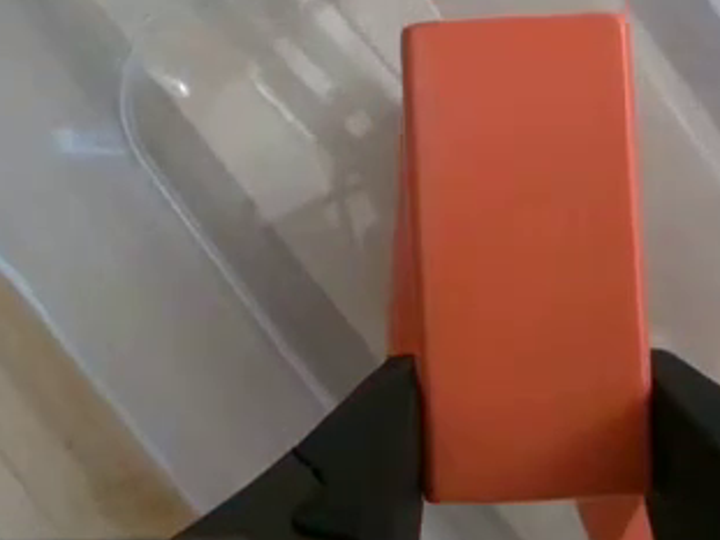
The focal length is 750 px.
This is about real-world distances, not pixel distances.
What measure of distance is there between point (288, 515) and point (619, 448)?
4.8 cm

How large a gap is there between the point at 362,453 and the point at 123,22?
0.413 ft

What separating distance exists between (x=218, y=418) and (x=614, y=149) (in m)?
0.11

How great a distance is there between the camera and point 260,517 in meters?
0.06

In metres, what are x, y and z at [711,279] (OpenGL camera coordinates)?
(0.077, -0.002, -0.156)

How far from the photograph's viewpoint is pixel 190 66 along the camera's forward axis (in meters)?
0.17

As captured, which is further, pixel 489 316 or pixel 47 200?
pixel 47 200

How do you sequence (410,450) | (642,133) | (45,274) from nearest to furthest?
1. (410,450)
2. (642,133)
3. (45,274)

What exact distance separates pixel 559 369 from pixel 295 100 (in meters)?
0.09

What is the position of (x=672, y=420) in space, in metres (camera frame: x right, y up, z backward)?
(0.036, -0.017, -0.083)

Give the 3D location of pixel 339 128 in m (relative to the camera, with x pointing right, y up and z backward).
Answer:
(-0.004, 0.030, -0.163)

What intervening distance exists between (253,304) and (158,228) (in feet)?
0.09

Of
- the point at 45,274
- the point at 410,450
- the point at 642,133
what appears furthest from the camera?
the point at 45,274

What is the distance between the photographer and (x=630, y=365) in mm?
92

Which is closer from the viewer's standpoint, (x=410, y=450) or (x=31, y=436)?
(x=410, y=450)

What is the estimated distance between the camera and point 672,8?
0.15 meters

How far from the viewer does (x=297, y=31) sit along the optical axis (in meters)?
0.16

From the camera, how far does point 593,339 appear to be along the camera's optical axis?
0.303 feet

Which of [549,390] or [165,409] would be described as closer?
[549,390]

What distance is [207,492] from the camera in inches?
6.94

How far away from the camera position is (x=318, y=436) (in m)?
0.08

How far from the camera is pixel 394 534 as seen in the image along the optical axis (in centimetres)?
8.1
